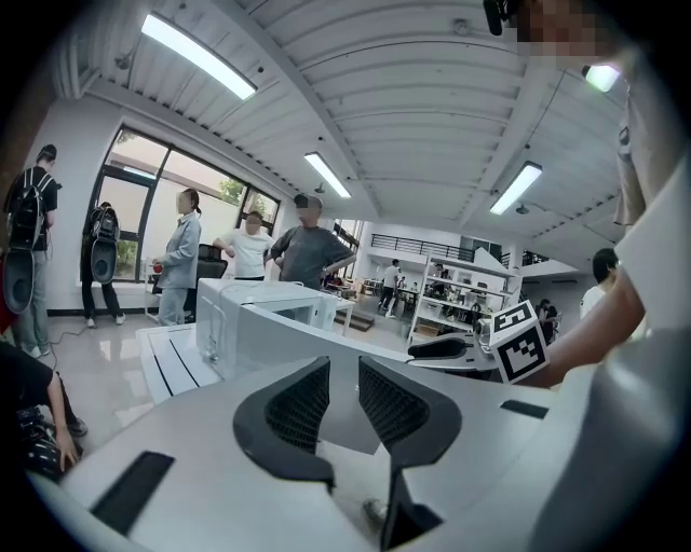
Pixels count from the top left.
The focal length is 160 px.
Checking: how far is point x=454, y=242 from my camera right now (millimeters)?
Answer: The camera is 4661mm from point x=454, y=242.
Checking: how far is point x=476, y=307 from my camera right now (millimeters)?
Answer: The camera is 2313mm from point x=476, y=307.
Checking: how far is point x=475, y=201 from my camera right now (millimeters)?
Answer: The camera is 2170mm from point x=475, y=201.
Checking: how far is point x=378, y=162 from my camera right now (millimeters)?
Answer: The camera is 2190mm from point x=378, y=162.
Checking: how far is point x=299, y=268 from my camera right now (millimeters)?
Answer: The camera is 1291mm from point x=299, y=268.
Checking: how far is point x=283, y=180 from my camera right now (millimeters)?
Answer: The camera is 3316mm from point x=283, y=180.
